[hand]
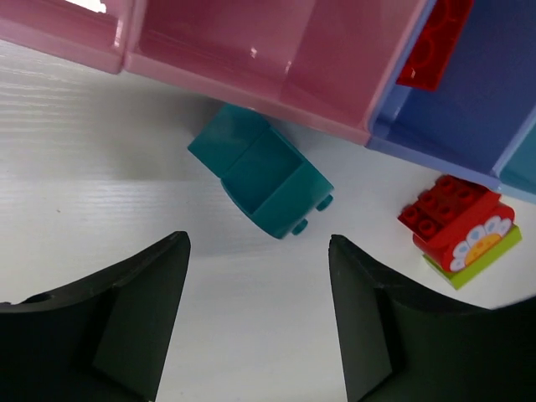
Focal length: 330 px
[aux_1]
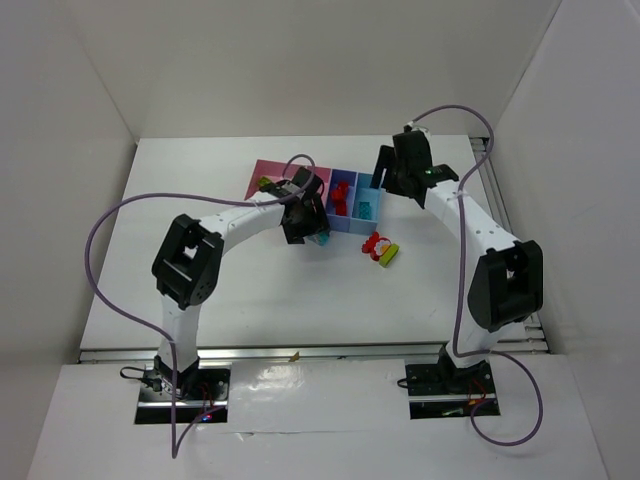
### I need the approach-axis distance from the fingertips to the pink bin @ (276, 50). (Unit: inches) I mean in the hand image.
Roughly 3 inches

